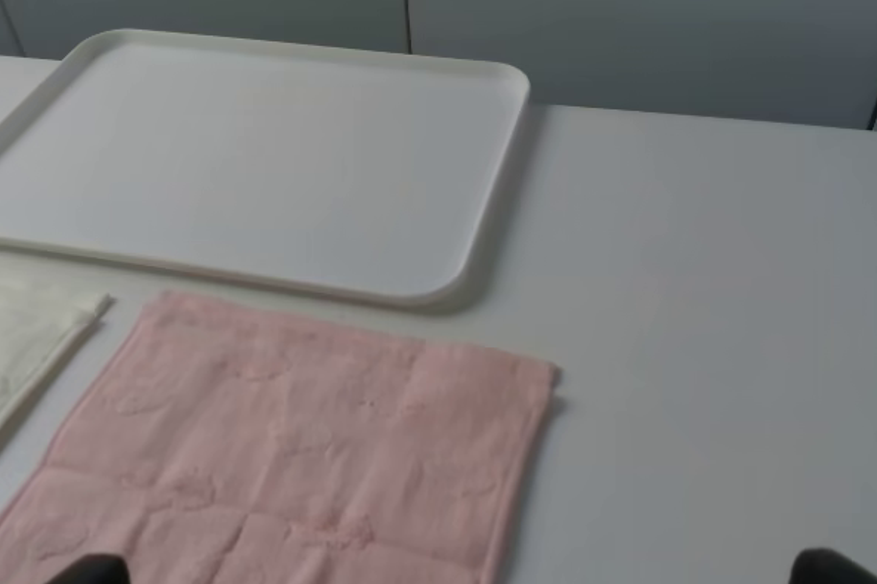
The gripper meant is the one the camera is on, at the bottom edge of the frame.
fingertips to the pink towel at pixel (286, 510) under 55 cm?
yep

